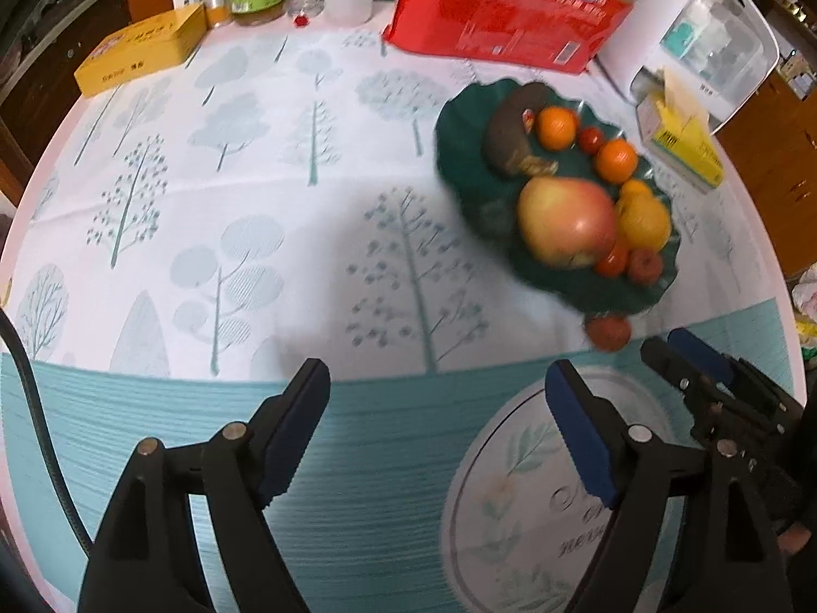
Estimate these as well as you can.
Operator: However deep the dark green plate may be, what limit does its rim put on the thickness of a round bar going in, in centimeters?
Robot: 22 cm.
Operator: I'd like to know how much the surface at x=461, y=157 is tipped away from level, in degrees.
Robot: 26 degrees.
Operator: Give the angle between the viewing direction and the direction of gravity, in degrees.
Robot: 20 degrees.
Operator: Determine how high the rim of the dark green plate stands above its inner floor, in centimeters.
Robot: 2 cm.
